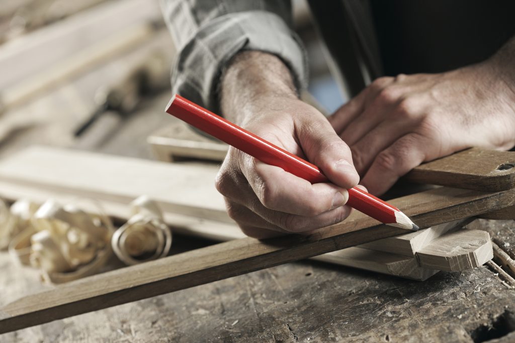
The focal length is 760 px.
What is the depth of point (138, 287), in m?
0.502
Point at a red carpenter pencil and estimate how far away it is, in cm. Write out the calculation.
Pixel: (281, 157)
Edges: (170, 102), (417, 228)
Size in the image = √((417 − 170)² + (228 − 102)²) = 277 px
Real size ≈ 16.5 cm
Distance from the camera = focal length × real size / size in the image = 760 × 16.5 / 277 = 45.3 cm
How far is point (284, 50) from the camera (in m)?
0.637
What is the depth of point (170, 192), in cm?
66.2
